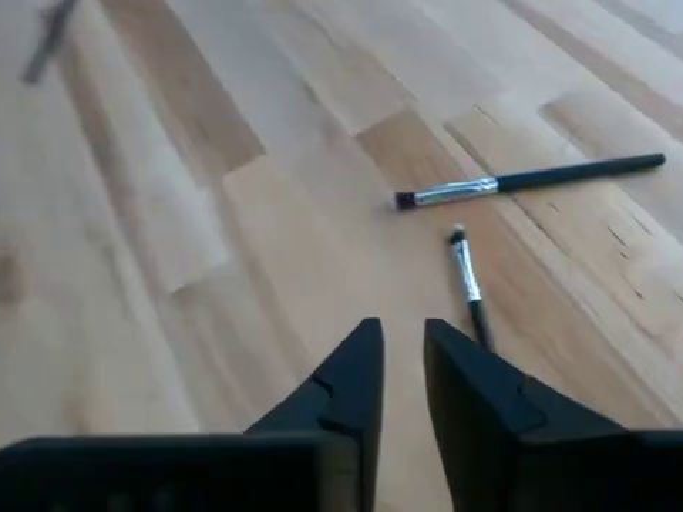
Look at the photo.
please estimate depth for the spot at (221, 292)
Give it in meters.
Its depth is about 0.222 m.
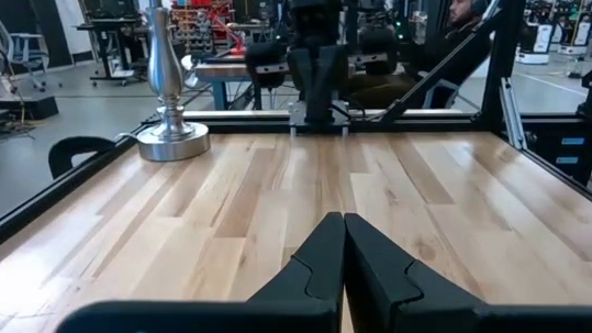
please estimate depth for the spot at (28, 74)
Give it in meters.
Its depth is about 4.196 m.
